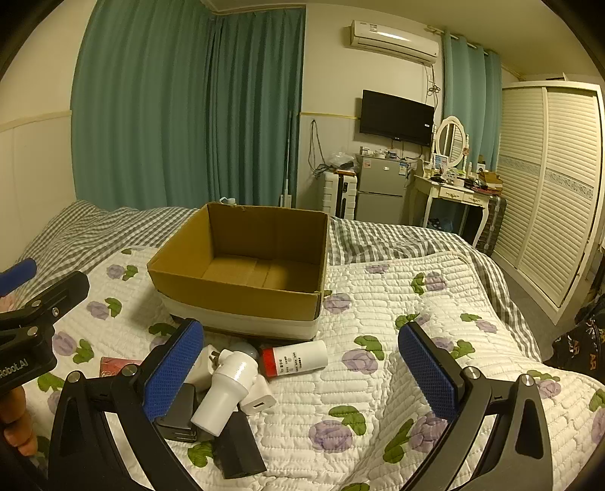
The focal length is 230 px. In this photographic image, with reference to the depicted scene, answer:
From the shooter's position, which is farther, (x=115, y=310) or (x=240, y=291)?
(x=115, y=310)

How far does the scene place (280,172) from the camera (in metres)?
2.206

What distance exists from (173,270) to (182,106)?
1.834m

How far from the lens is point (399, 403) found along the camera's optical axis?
0.207m

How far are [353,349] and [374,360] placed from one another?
0.034 metres

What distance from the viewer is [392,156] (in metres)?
1.745

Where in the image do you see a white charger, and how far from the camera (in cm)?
(259, 400), 21.5 cm

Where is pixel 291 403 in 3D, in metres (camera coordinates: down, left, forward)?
(0.172, 0.012, 0.228)

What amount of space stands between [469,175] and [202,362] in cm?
258.4

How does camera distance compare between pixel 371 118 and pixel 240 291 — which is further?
pixel 371 118

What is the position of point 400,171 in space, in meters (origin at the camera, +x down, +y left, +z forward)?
(-0.685, -0.818, 1.738)

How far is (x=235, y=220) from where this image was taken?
402 mm

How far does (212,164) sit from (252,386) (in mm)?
2327

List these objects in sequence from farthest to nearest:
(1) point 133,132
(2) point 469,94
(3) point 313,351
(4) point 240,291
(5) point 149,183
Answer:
(2) point 469,94
(5) point 149,183
(1) point 133,132
(3) point 313,351
(4) point 240,291

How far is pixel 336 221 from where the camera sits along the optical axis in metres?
0.589

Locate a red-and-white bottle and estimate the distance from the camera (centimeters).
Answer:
(295,357), 25.3 centimeters

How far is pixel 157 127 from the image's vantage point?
1204 millimetres

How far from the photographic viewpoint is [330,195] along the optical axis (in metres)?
1.810

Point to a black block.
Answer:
(236, 450)

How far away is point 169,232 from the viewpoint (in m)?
0.513
